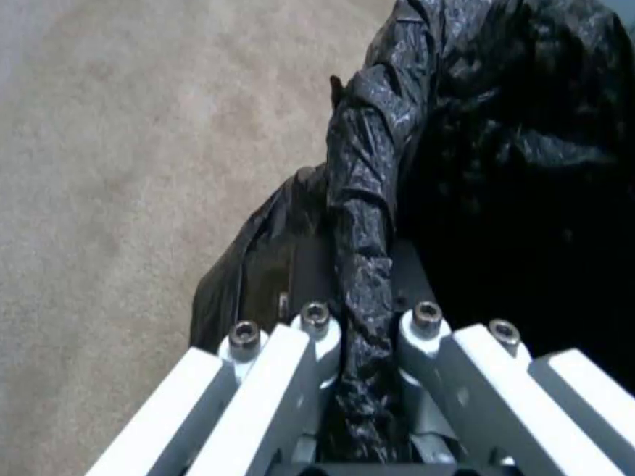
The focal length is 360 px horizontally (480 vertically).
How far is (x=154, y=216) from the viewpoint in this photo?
0.490m

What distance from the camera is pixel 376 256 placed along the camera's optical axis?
0.101 meters

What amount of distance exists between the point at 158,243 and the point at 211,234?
0.240 ft

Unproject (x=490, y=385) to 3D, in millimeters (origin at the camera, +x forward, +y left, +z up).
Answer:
(66, -32, -21)

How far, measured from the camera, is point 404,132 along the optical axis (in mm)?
122

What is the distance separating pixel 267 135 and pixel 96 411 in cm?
43.5

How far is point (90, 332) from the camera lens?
0.394m

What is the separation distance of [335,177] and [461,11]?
8.4 centimetres

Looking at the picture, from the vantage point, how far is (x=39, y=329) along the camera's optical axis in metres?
0.374

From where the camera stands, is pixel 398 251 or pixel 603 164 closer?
pixel 398 251

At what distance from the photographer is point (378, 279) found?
9.8 cm

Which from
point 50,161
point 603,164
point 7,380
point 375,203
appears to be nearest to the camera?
point 375,203

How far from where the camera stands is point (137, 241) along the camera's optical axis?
18.28 inches

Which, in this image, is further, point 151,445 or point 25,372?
point 25,372

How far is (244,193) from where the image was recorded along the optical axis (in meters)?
0.580

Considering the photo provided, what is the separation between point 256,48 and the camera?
0.778 m

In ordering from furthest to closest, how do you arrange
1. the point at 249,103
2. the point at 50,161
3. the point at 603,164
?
the point at 249,103 → the point at 50,161 → the point at 603,164

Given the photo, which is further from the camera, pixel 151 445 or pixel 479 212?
pixel 479 212

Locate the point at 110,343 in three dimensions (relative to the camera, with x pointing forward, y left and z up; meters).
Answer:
(0.398, 0.233, -0.089)

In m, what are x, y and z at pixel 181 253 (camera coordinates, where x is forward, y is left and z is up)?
(0.484, 0.185, -0.015)

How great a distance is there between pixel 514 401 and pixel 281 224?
0.301 feet

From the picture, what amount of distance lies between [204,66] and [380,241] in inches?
26.21

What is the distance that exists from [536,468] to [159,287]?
0.459 m
